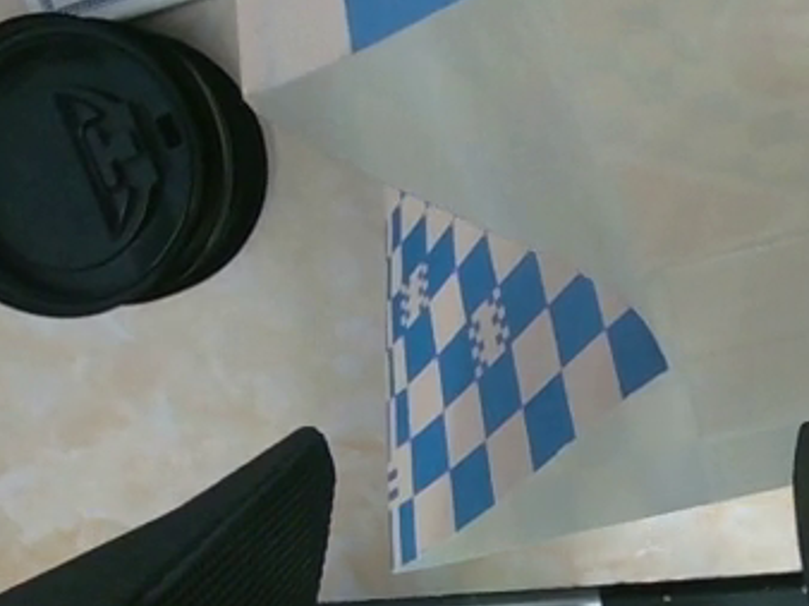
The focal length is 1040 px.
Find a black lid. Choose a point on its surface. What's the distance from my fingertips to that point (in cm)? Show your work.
Where the fingertips would meet: at (562, 451), depth ≈ 14.9 cm
Black lid: at (70, 161), depth ≈ 32.6 cm
Forward = object depth − fingertip depth = 32.6 − 14.9 = 17.7 cm
Right of the fingertips ≈ -15.6 cm
Down from the fingertips ≈ -6.8 cm
Straight-line distance = √(forward² + right² + down²) = √(17.7² + (-15.6)² + (-6.8)²) = 24.6 cm
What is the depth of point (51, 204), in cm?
32.8
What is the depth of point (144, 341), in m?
0.394
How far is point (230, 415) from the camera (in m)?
0.401
